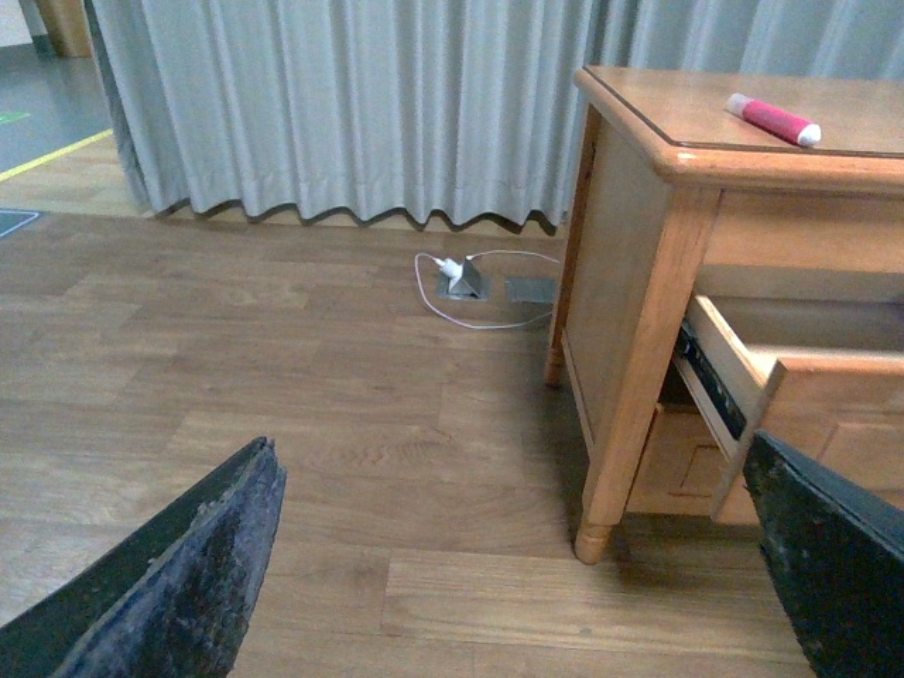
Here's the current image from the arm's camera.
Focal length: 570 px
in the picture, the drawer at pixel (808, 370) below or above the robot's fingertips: Above.
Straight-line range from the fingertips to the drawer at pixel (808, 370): 31 centimetres.
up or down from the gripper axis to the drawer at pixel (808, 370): Down.
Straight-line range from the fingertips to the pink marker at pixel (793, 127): 42 centimetres.
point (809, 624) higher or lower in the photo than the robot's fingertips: Lower.
